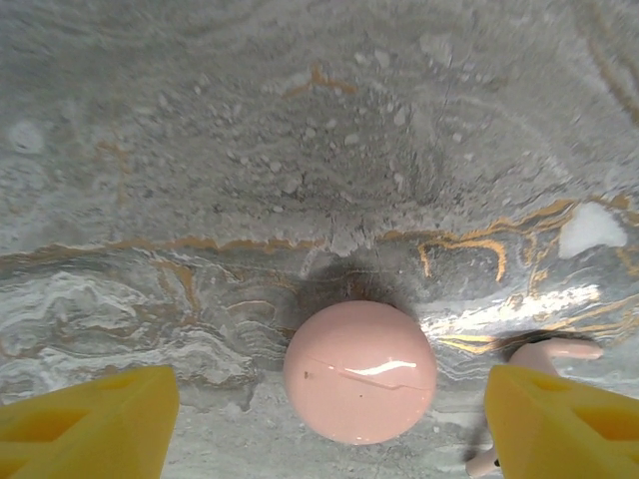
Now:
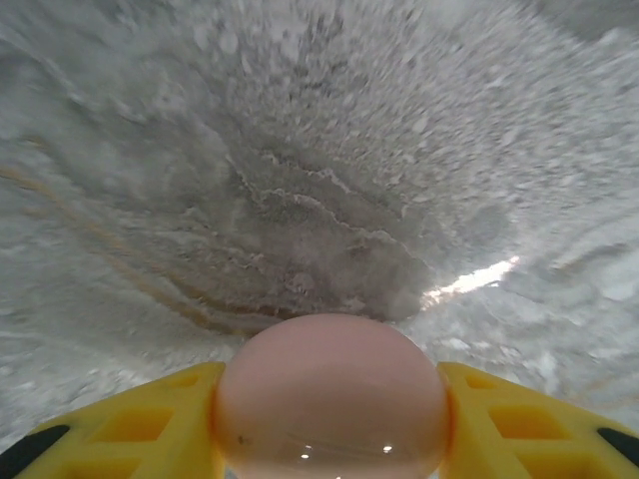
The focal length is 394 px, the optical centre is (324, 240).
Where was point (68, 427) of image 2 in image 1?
on the gripper
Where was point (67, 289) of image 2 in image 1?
[543, 66]
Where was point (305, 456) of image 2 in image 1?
out of view
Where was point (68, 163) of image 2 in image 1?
out of view
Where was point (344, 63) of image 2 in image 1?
out of view
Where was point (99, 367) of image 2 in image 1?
[532, 150]
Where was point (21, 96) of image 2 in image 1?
out of view
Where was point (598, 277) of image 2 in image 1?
out of view
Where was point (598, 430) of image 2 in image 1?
on the gripper
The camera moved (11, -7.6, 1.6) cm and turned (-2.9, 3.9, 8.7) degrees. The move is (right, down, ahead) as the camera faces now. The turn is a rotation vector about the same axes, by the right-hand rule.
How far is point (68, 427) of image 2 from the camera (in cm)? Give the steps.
Match in image 1: it moves with the camera, so can't triangulate
Estimated depth ≈ 6.3 cm
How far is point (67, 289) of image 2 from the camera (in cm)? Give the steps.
Match in image 1: (543, 66)
Lens distortion: small
Without the rotation = (543, 66) rotated by (2.9, -3.9, -8.7) degrees = (485, 19)
Shift in x = 485 - 67 = 418 px
Pixels from centre = 485 - 324 = 161 px
Depth = (focal length · move right - pixels from centre · move ahead) / shift = (394 · 11 - 161 · 1.6) / 418 = (4334 - 257.6) / 418 = 4076.4 / 418 = 9.8 cm
